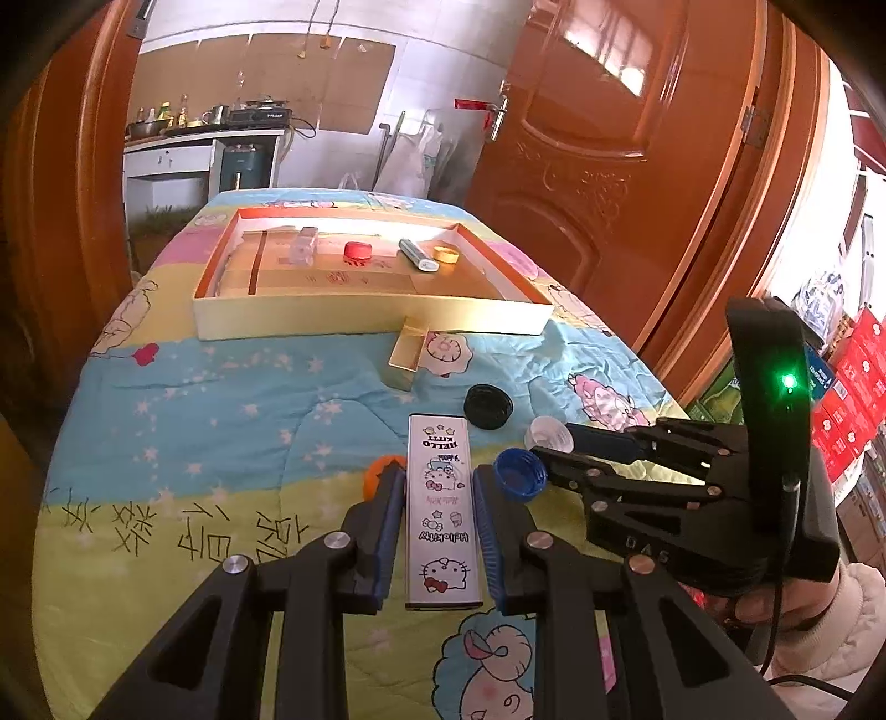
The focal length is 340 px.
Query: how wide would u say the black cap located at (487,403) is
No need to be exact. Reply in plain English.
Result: The black cap located at (487,403) measures 30 millimetres across.
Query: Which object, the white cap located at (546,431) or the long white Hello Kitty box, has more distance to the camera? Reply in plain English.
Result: Measured from the camera, the farther of the white cap located at (546,431) and the long white Hello Kitty box is the white cap.
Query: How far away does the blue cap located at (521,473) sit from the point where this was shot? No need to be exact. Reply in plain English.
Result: The distance from the camera to the blue cap located at (521,473) is 179 millimetres.
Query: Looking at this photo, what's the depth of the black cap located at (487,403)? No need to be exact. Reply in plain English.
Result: Looking through the camera, the black cap located at (487,403) is about 212 millimetres away.
